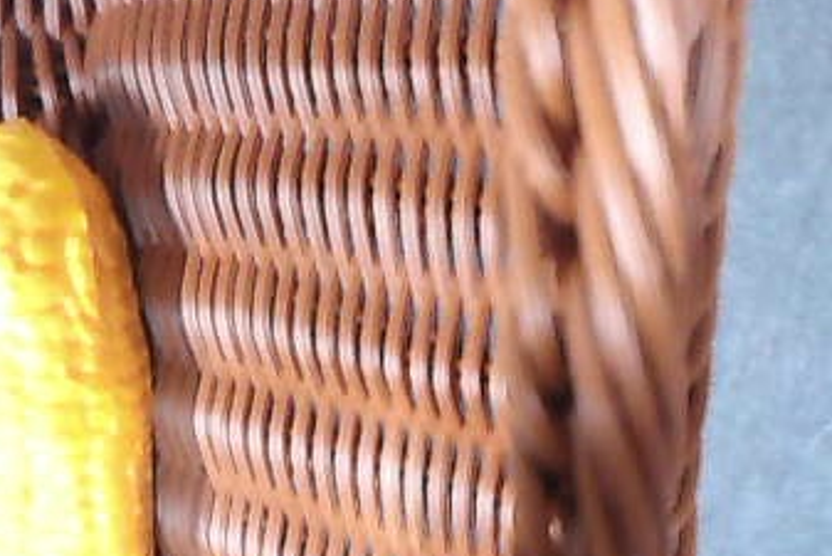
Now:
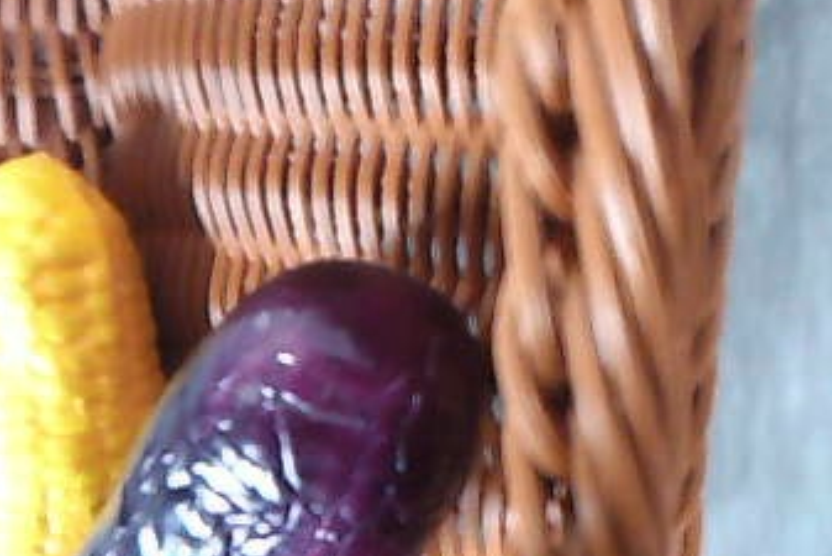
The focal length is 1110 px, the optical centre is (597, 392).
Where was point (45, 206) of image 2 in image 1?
moved
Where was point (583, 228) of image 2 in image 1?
moved
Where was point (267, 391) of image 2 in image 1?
out of view
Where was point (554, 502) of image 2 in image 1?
moved
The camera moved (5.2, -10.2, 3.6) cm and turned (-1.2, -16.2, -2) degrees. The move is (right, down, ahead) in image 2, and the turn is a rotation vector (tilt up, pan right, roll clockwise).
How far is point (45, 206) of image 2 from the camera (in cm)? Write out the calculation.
Same point in image 1: it moved, so can't triangulate
Depth by eye ~ 18.5 cm
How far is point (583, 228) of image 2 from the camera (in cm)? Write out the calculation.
Same point in image 1: it moved, so can't triangulate
Depth by eye ~ 9.0 cm
